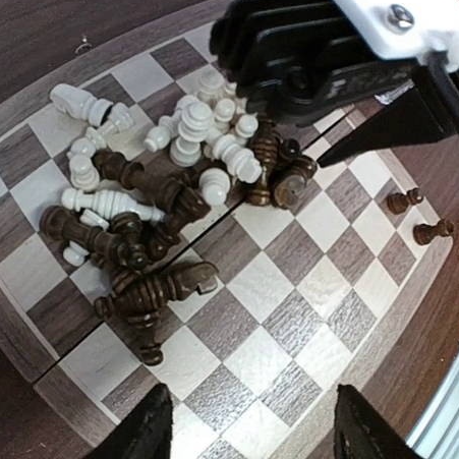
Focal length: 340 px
Compute the depth of the white pawn at 71,100 in camera coordinates. (in centimetres) No need to be exact.
Answer: Somewhere near 16 centimeters.
What would it take, sideways and vertically, for the arm to point at the white pawn at 71,100 (centimetres)? No need to be exact.
Answer: The offset is 10 centimeters to the left and 8 centimeters up.
